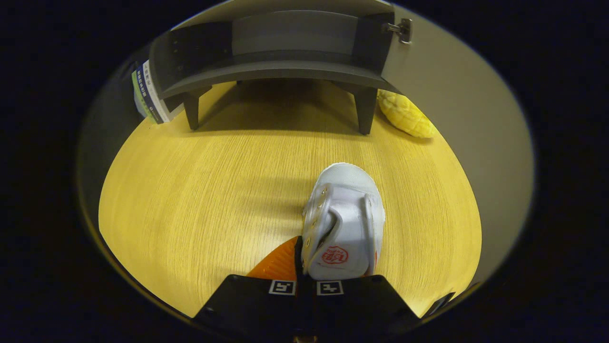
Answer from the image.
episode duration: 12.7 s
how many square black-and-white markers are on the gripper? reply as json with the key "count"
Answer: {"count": 2}
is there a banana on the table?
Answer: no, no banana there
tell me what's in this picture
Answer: a wide-angle view of a wooden table with a whitish item with a red mark by the gripper, a black raised stand behind it, and a bumpy yellow object off to the right.
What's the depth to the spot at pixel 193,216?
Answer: roughly 15.4 centimetres
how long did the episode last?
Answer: the episode lasted 12.7 seconds.
